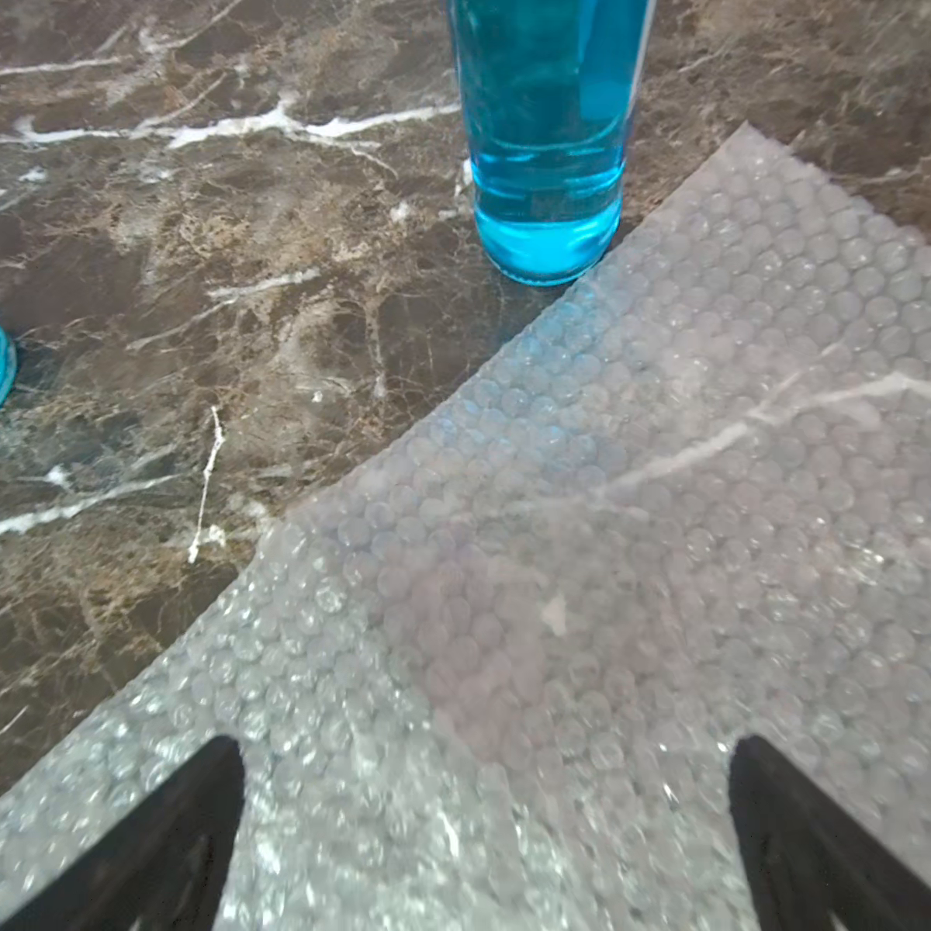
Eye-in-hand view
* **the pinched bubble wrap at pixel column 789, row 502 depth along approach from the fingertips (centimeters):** 8.7
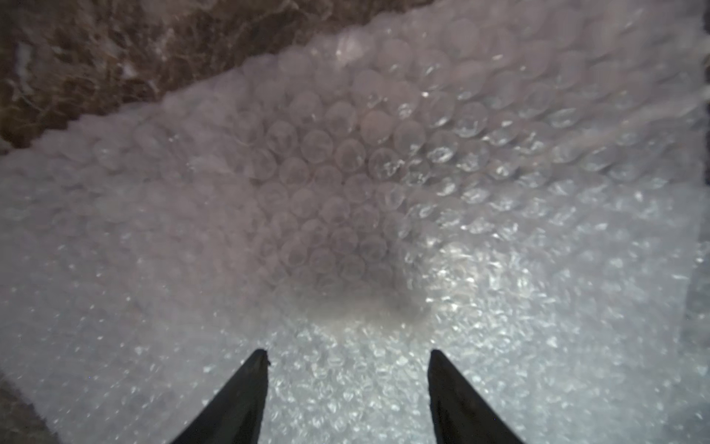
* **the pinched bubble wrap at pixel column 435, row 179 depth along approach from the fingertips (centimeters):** 2.7
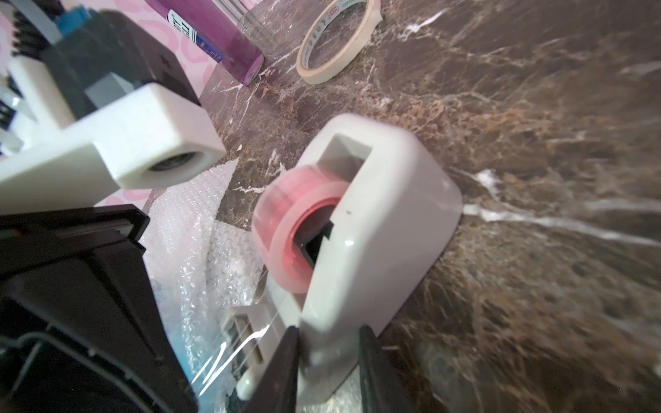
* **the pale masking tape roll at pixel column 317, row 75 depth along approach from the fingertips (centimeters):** 17.0
